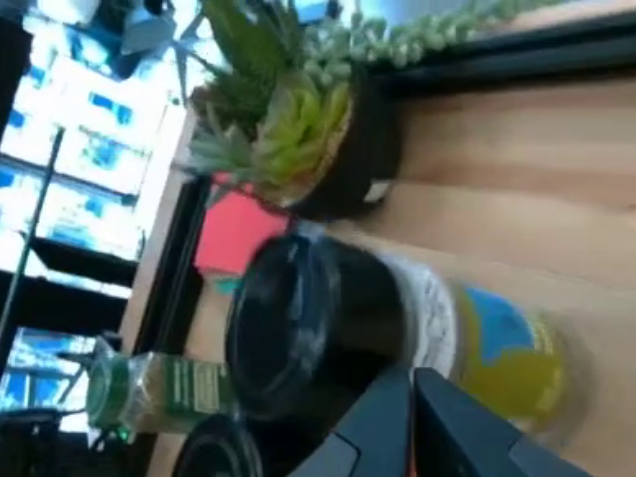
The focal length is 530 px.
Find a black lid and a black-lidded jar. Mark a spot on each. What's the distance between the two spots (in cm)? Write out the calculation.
Black lid: pixel (287, 295), depth ≈ 11.7 cm
Black-lidded jar: pixel (315, 320), depth ≈ 10.8 cm
Difference in the image plane ≈ 0.8 cm
Depth difference = 11.7 - 10.8 = 0.9 cm
Distance = √(difference in the image plane² + depth difference²) = √(0.8² + 0.9²) = 1.2 cm
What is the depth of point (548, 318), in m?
0.23
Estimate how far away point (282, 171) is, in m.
0.29
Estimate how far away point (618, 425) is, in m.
0.20
